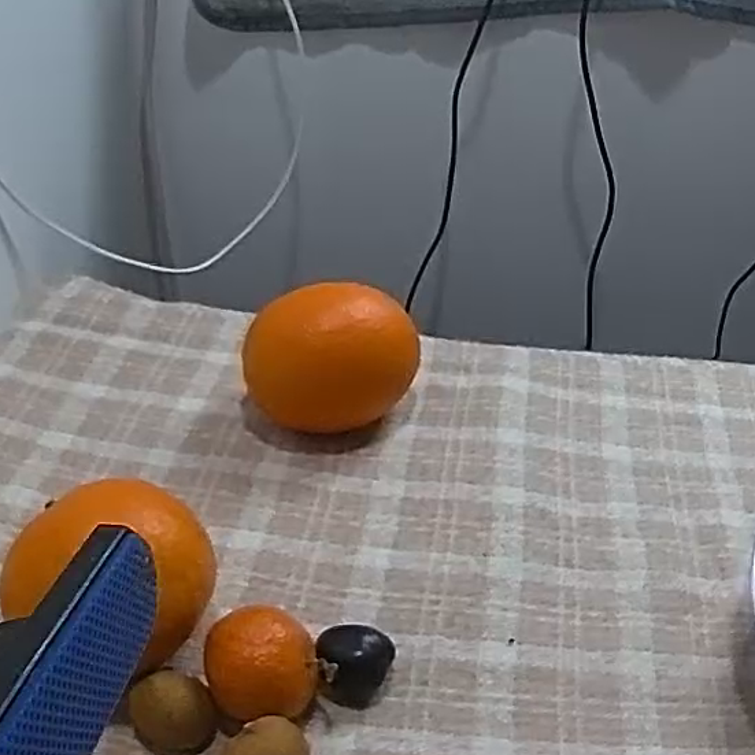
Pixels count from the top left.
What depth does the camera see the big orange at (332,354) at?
Depth: 33.8 centimeters.
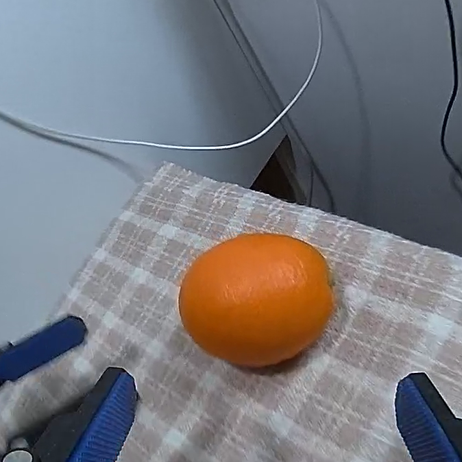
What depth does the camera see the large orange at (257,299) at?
Depth: 17.9 centimeters.
